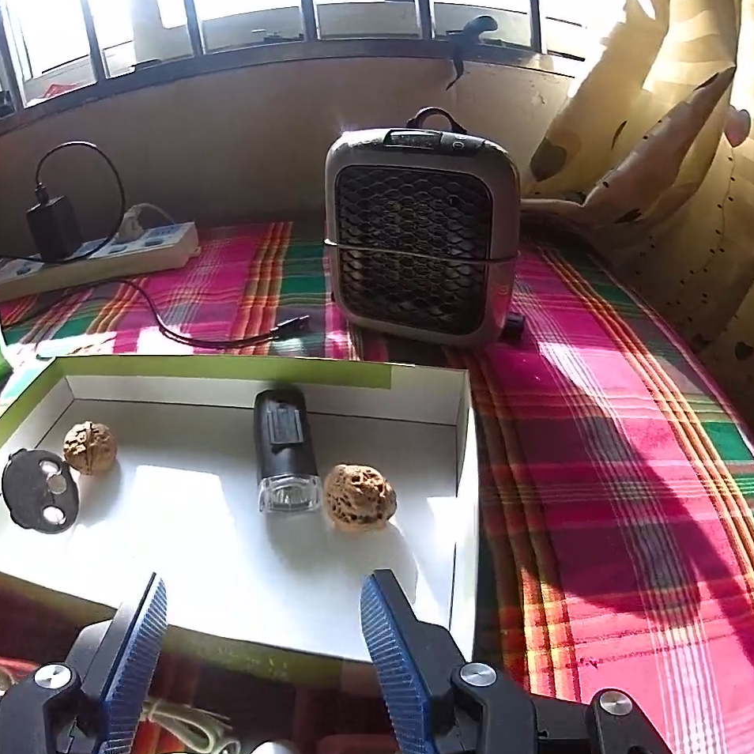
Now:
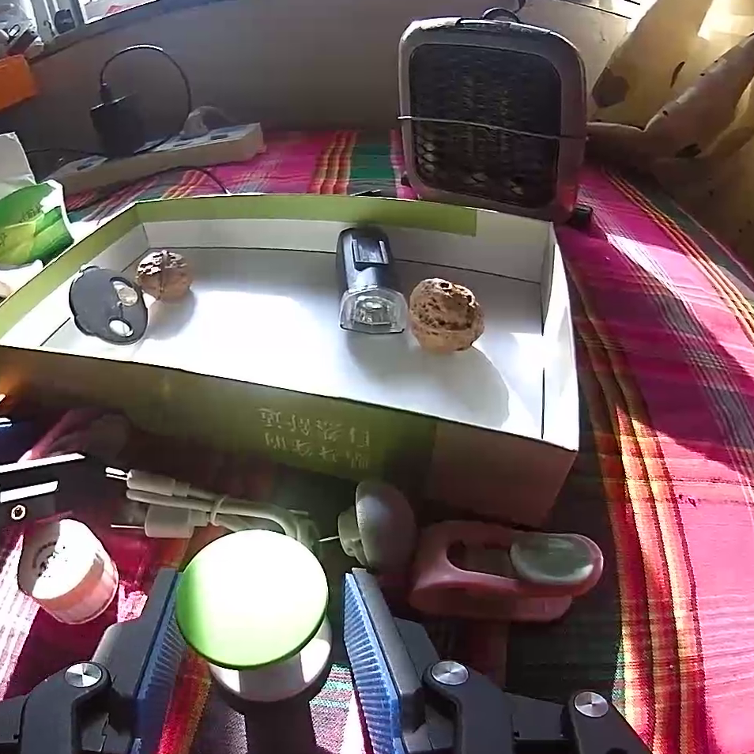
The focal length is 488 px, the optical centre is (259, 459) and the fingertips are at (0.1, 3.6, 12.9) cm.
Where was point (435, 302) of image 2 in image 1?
[347, 498]
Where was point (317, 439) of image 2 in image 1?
[240, 658]
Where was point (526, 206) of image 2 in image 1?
[452, 333]
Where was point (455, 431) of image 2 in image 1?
[359, 667]
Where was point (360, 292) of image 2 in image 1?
[277, 480]
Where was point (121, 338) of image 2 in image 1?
[54, 527]
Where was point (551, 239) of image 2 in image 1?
[465, 391]
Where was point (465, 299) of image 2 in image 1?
[375, 490]
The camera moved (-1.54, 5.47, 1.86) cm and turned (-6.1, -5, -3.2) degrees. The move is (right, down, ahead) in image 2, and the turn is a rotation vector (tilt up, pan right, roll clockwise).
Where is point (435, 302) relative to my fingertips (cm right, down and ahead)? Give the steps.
In image 1: (347, 498)
Lens distortion: too large to triangulate
Estimated depth ≈ 16.3 cm
Right of the camera ≈ 6.4 cm
Down from the camera ≈ -5.7 cm
Offset = (right, down, depth) − fingertips = (6.4, -5.7, 16.3) − (0.1, 3.6, 12.9) = (6.3, -9.3, 3.4) cm
Would closing now pinch that exact spot? no
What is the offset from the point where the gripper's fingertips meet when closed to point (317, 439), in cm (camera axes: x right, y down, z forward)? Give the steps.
In image 1: (240, 658)
Lens distortion: too large to triangulate
Estimated depth ≈ 13.8 cm
Right of the camera = (x − centre x) × depth ÷ focal length = (317 − 259) × 13.8 ÷ 488 = 1.6 cm
Down from the camera = (y − centre y) × depth ÷ focal length = (439 − 459) × 13.8 ÷ 488 = -0.6 cm
Offset = (right, down, depth) − fingertips = (1.6, -0.6, 13.8) − (0.1, 3.6, 12.9) = (1.5, -4.2, 0.9) cm
Would closing now pinch that exact spot? no
